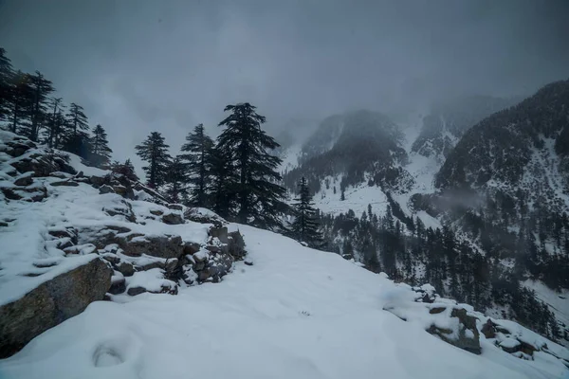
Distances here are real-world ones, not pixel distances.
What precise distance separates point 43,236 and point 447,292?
86377mm

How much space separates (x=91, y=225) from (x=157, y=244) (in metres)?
1.63

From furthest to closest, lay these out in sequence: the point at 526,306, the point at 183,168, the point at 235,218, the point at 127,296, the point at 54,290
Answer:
the point at 526,306, the point at 183,168, the point at 235,218, the point at 127,296, the point at 54,290

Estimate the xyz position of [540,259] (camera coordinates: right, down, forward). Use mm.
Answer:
(90025, 24552, 76750)

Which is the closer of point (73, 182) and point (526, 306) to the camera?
point (73, 182)

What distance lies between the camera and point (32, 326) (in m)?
2.90

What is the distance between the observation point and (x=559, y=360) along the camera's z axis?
6117 millimetres

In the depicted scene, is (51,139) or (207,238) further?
(51,139)

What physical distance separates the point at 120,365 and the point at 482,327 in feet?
28.8

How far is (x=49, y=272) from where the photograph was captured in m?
3.46

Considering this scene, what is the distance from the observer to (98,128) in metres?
29.9

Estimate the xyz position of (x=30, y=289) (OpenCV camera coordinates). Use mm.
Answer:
(-3588, 1415, 3082)

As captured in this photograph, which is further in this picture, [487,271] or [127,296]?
[487,271]

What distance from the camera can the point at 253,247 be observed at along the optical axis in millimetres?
10359

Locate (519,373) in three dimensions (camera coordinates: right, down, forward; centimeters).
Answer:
(423, 332, 393)

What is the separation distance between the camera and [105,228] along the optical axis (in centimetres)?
579

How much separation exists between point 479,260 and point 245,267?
9253 centimetres

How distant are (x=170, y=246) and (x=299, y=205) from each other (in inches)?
804

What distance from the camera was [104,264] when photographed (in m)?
4.22

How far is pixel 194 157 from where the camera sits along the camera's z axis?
73.4 feet

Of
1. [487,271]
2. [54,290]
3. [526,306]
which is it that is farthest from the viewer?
[487,271]

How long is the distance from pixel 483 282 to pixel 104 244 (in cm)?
9055

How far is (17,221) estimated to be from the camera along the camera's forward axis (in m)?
5.04
